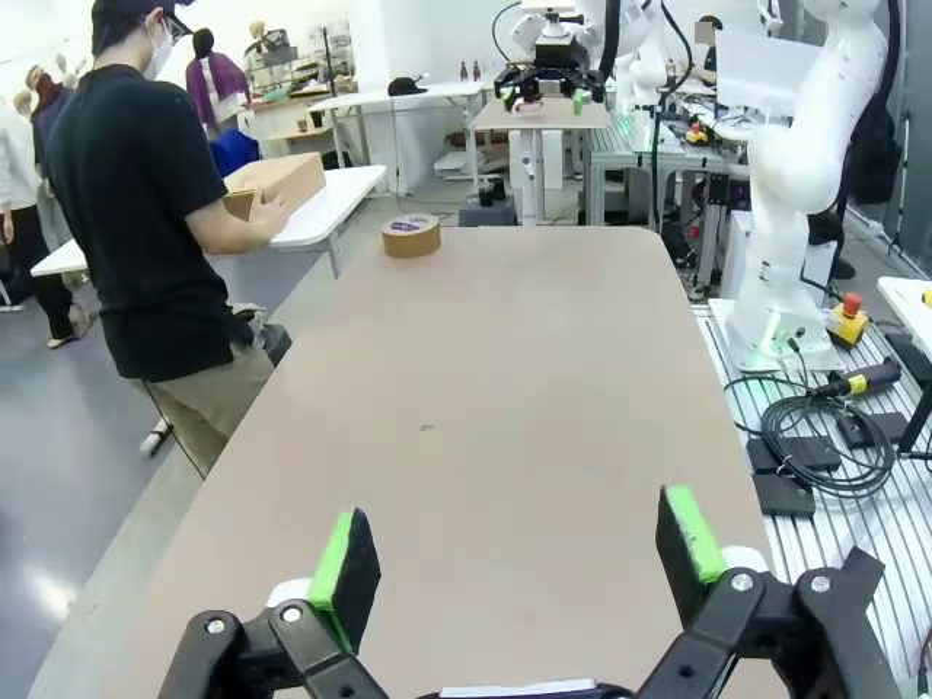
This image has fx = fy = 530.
**What's the tape roll at column 411, row 235's width?
(A) 0.2 m (B) 0.1 m (C) 1.1 m (D) 0.5 m**
(B) 0.1 m

**Is it the tape roll at column 411, row 235 or the white side table at column 328, row 211 that's closer to the camera?
(A) the tape roll (B) the white side table**
(A) the tape roll

**depth of the cardboard box at column 278, row 181
(A) 1.2 m (B) 0.7 m**
(A) 1.2 m

